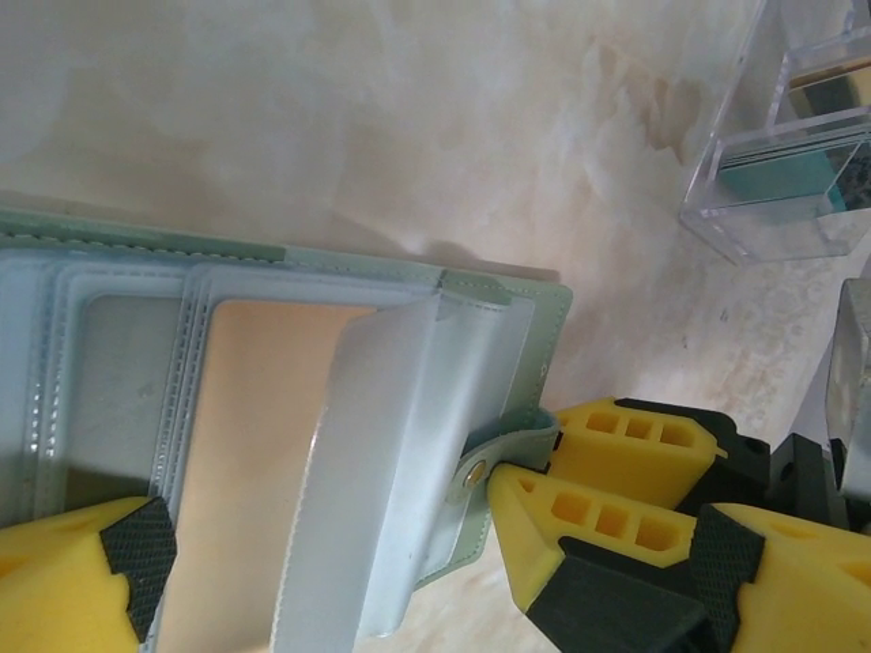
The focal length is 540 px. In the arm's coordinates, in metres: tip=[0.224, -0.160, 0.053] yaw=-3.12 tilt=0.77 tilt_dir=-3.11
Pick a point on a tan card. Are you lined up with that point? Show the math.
Tan card: at (259, 449)
Where the gripper would land if it went straight down: (309, 430)
Gap right in the image ≈ -0.012 m
Gap up in the image ≈ 0.000 m
Image right, in the arm's axes = (cos(yaw), sin(yaw)) = (cos(-3.12), sin(-3.12)) = (-1.000, -0.022)
Image up, in the arm's axes = (-sin(yaw), cos(yaw)) = (0.022, -1.000)
Move = gap right × image right + gap up × image up = -0.012 × (-1.000, -0.022) + 0.000 × (0.022, -1.000) = (0.012, 0.000) m
New position = tip + move = (0.224, -0.160) + (0.012, 0.000) = (0.236, -0.160) m
Distance to move = √(0.012² + 0.000²) = 0.012 m
Lined up (within 0.02 m)? 0.012 < 0.02, so yes
